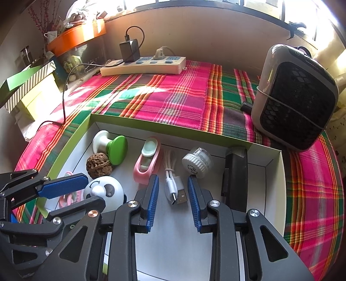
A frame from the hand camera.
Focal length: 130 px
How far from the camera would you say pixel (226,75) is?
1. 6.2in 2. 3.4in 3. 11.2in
3. 11.2in
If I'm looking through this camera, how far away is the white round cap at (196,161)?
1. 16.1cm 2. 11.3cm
2. 11.3cm
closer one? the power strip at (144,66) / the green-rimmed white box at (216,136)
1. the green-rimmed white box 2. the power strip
1. the green-rimmed white box
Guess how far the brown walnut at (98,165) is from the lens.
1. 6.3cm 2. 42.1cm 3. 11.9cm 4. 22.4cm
3. 11.9cm
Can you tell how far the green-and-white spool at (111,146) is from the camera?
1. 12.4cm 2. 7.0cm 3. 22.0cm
1. 12.4cm
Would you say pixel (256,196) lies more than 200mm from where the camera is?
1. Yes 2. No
2. No
